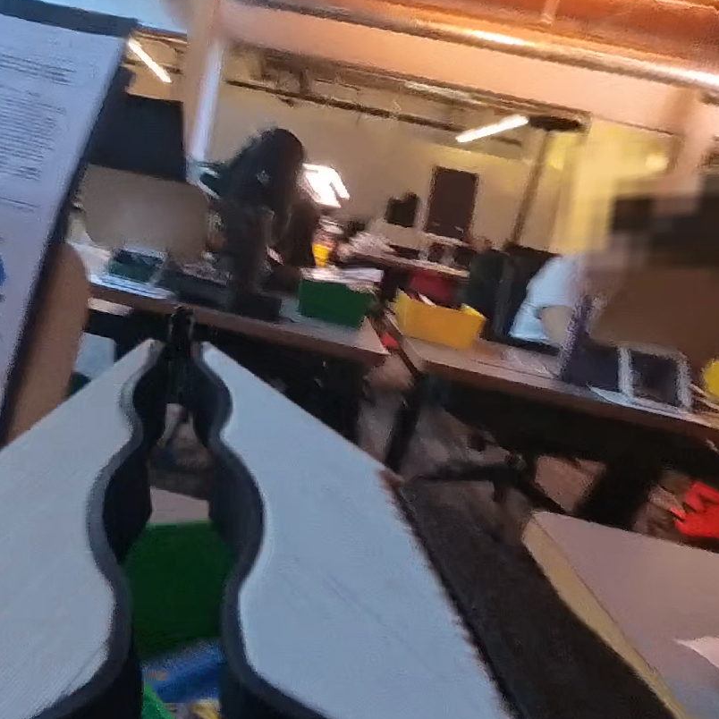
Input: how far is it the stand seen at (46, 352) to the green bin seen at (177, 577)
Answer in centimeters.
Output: about 18cm
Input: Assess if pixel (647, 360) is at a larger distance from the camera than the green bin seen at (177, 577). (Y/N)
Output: Y
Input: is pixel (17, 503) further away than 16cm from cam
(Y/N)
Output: N
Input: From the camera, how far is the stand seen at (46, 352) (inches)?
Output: about 19in
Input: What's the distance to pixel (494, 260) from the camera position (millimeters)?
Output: about 2904mm
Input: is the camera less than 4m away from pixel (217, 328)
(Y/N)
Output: Y
